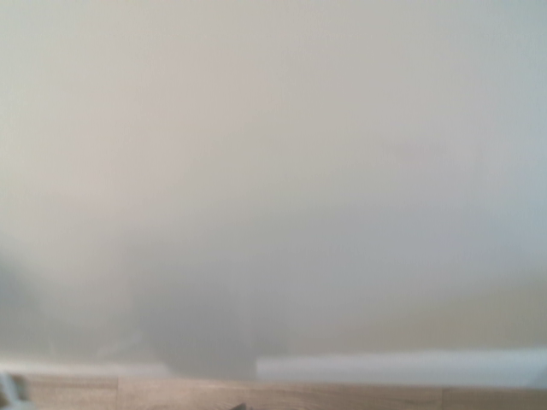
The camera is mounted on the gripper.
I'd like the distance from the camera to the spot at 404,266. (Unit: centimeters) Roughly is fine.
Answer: 42cm.
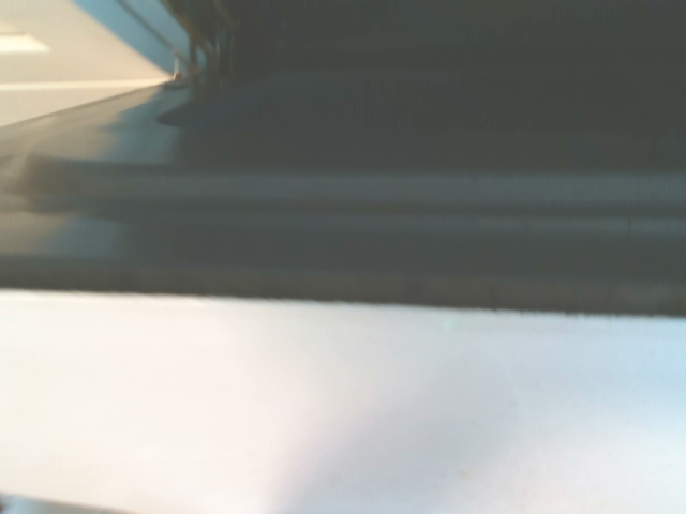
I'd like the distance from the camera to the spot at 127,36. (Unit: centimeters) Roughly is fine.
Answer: 40cm.
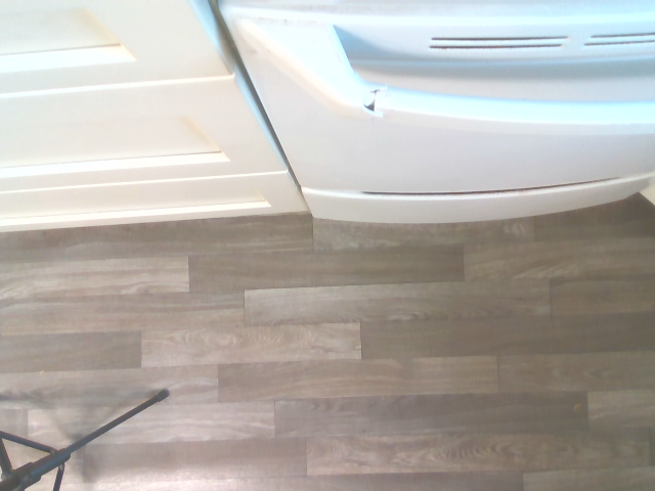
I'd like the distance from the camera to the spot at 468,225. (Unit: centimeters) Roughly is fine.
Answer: 115cm.
